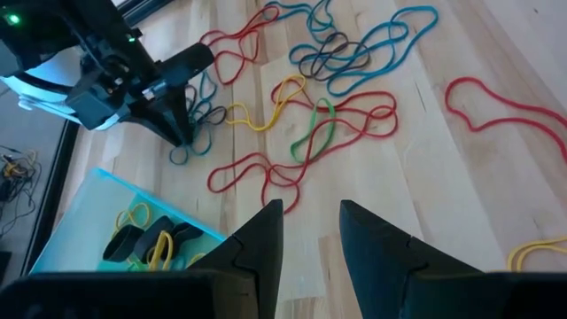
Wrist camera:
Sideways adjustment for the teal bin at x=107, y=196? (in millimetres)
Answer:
245 to the left
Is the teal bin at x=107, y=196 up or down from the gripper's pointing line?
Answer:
down
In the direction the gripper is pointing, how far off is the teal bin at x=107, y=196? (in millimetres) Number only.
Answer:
238
